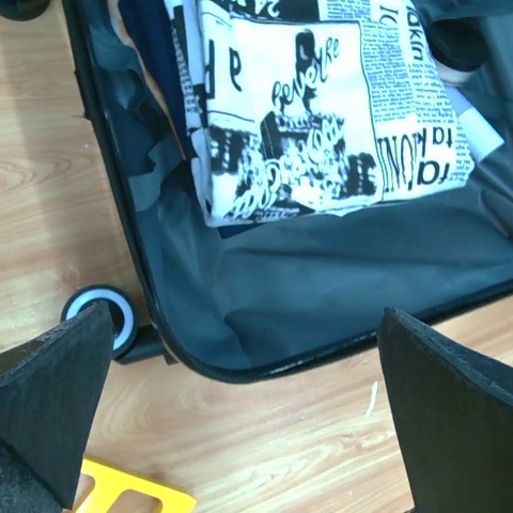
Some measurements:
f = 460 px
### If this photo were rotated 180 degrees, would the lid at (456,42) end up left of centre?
yes

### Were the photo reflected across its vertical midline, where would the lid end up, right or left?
left

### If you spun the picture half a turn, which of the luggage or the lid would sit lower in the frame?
the lid

